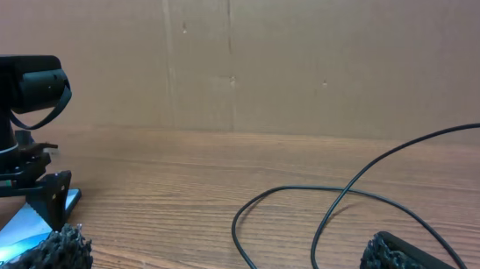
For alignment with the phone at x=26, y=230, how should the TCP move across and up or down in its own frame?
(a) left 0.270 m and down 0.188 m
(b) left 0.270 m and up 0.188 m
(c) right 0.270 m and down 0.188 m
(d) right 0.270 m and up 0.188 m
a
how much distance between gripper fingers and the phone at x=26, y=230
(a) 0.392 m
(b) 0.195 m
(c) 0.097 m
a
